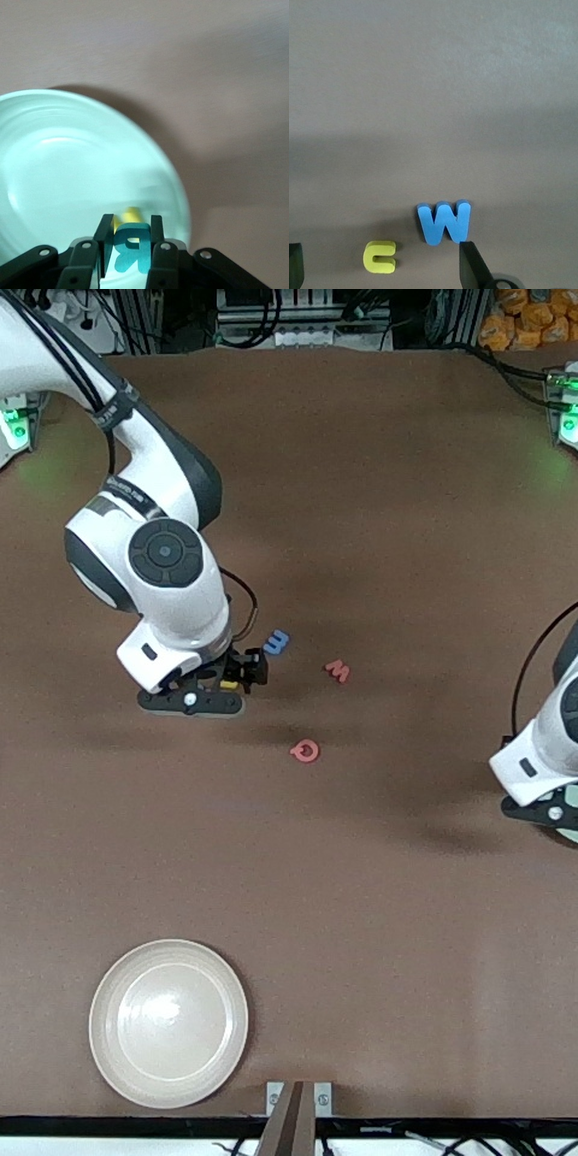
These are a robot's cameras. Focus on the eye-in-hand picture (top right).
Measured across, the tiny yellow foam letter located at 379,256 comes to 24 millimetres.
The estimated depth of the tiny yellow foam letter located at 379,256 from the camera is 219 millimetres.
